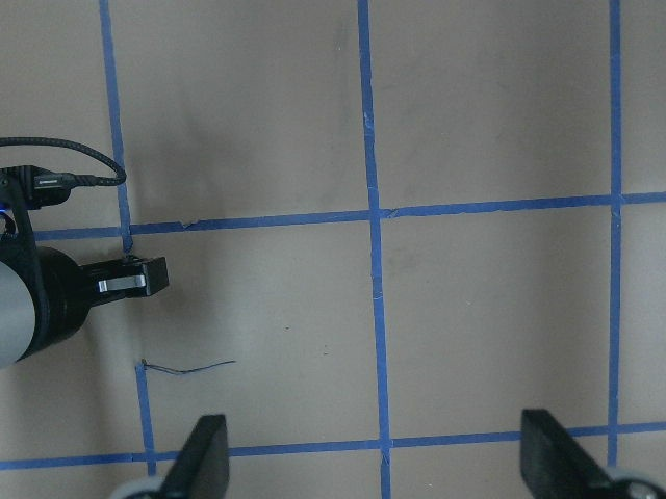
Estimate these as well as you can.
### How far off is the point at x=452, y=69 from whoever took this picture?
Approximately 46.0 cm.

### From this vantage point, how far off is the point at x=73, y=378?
Approximately 49.6 cm.

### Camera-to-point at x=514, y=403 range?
Approximately 50.1 cm.

